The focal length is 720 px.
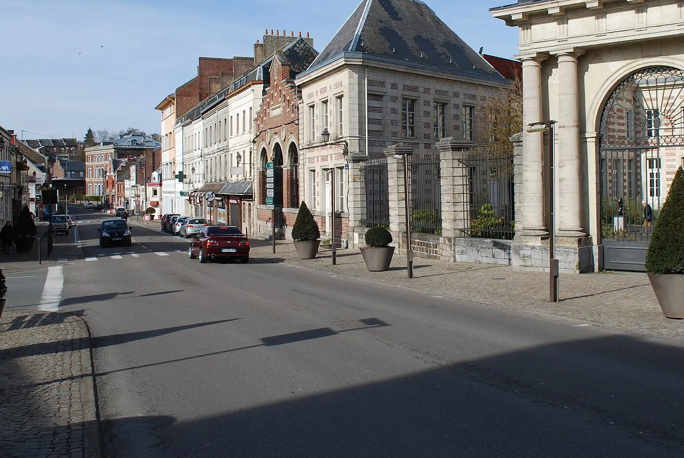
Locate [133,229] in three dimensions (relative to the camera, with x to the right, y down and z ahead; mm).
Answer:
(-18588, -17, 65493)

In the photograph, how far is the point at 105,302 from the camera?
16228 mm

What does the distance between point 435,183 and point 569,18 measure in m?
8.62

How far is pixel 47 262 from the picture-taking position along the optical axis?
98.4 feet

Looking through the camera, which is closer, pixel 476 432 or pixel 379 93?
pixel 476 432

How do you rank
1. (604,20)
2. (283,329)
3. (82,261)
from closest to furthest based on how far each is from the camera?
(283,329)
(604,20)
(82,261)

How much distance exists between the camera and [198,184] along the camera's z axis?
65420mm

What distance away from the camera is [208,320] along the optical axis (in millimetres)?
12796

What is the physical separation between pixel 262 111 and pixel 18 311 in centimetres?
2853

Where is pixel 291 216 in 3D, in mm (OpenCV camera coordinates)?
(-2731, -690, 39233)

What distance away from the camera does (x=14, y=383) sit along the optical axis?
330 inches

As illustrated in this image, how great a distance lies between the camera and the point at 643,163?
2592 cm

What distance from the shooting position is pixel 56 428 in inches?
260

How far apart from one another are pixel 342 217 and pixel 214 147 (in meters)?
28.0

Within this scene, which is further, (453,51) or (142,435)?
(453,51)

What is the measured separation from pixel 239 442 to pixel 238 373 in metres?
2.49

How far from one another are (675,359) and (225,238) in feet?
66.8

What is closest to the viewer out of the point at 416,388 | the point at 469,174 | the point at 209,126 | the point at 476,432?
the point at 476,432

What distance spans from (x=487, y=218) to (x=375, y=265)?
398 centimetres

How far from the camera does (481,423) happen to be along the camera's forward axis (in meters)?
6.33

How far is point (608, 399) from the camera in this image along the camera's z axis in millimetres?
6961

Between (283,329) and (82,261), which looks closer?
(283,329)

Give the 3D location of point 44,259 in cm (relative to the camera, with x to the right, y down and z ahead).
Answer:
(-1273, 129, 3168)
